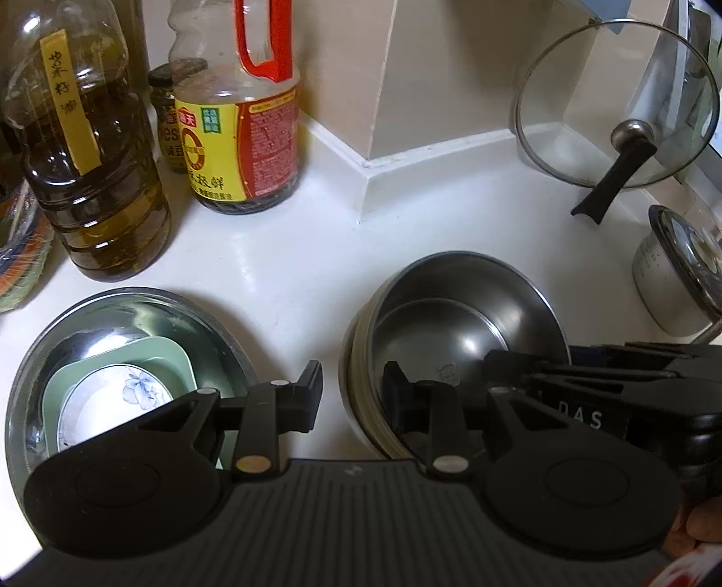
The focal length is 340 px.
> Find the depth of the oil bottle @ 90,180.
173 mm
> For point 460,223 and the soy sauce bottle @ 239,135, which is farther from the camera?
point 460,223
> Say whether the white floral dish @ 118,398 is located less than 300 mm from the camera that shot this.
yep
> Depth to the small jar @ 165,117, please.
276 mm
